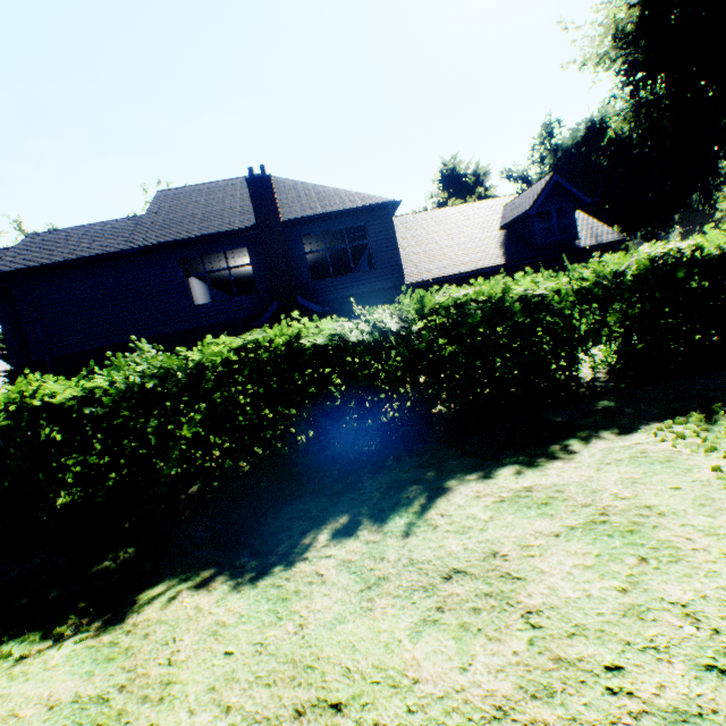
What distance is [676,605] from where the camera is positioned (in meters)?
2.17

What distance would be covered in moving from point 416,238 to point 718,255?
1320 centimetres

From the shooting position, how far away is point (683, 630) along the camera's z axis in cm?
203

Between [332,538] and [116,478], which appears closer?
[332,538]

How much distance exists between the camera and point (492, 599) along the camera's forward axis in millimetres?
2654

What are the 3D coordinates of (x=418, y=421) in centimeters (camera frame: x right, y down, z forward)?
(93, 98, 611)

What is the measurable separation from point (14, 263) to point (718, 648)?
800 inches

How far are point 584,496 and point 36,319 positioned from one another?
18.3 m

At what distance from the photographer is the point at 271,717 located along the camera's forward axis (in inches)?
89.6

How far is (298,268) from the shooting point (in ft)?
49.8

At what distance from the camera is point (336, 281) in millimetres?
15406

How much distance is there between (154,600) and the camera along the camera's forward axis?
3.63m

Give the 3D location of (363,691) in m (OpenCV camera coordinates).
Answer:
(0.00, 2.07, 2.29)

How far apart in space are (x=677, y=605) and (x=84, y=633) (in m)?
4.90

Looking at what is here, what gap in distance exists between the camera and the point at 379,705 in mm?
2188

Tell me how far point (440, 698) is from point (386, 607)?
865 mm

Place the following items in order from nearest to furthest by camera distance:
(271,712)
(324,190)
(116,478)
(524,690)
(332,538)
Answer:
(524,690)
(271,712)
(332,538)
(116,478)
(324,190)

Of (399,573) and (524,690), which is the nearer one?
(524,690)

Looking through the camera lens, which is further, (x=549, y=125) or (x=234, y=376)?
(x=549, y=125)

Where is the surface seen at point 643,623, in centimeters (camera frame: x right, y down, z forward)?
(165, 153, 213)

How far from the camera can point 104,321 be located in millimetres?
14391

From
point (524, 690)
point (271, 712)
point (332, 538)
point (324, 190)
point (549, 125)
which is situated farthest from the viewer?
point (549, 125)

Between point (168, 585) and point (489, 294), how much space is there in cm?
592
